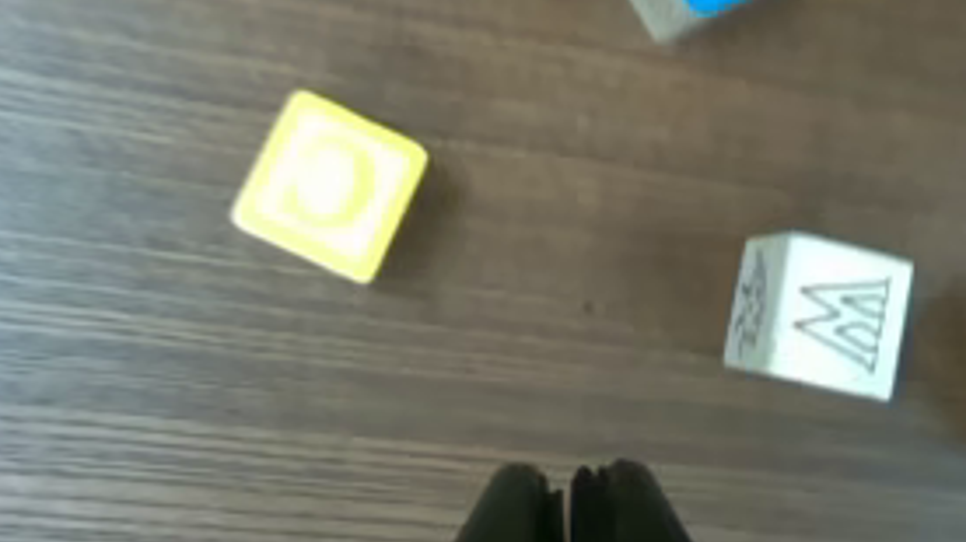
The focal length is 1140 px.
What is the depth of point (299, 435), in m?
0.257
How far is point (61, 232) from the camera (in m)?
0.255
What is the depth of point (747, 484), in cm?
27.4
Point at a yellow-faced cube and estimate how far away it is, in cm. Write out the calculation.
Location: (334, 183)
Opposite edges: (259, 154), (402, 219)
Size in the image = √((402 - 259)² + (219 - 154)²) = 157 px
Real size ≈ 3.3 cm
Distance from the camera = focal length · real size / size in the image = 1140 · 3.3 / 157 = 24.0 cm
